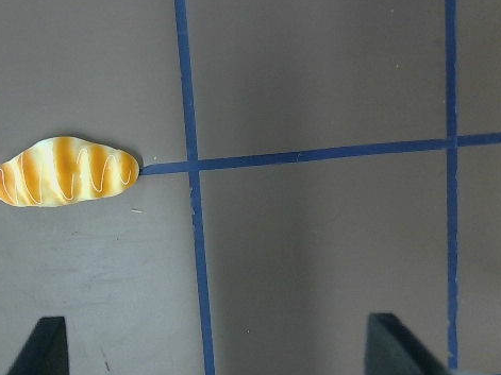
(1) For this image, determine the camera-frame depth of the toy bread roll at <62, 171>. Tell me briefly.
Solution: The toy bread roll at <62, 171> sits about 443 millimeters away.
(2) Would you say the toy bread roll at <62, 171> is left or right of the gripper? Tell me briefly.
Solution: left
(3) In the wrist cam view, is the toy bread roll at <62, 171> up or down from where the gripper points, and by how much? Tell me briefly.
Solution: You need 8 millimeters up.
